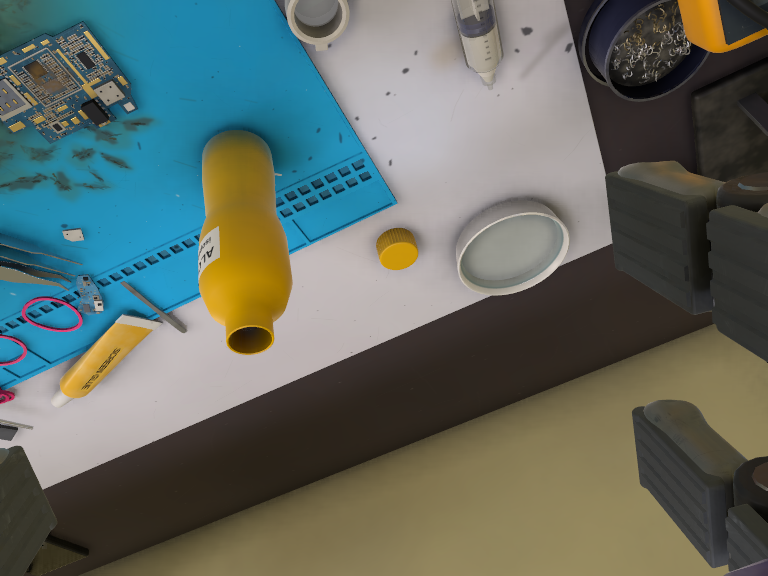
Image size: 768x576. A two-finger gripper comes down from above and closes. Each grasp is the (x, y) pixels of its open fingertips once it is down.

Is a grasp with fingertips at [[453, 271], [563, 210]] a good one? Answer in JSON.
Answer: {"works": true}

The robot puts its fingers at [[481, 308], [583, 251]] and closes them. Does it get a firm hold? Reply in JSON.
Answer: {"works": false, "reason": "misses"}

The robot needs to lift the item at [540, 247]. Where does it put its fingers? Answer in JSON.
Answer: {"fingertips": [[449, 266], [565, 214]]}

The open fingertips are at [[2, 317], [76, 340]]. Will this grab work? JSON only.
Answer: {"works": false, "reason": "misses"}

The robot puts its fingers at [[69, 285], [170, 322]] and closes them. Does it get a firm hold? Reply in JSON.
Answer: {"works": false, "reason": "slips"}

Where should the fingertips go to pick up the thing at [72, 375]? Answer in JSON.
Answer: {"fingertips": [[74, 339], [138, 360]]}

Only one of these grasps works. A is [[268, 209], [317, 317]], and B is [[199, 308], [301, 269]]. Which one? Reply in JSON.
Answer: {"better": "B", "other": "slips"}

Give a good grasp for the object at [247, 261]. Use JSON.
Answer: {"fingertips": [[162, 313], [329, 251]]}

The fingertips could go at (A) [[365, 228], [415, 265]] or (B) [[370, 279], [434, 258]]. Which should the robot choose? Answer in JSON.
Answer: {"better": "A", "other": "misses"}

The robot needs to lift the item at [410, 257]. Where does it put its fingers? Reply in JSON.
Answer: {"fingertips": [[361, 254], [429, 234]]}

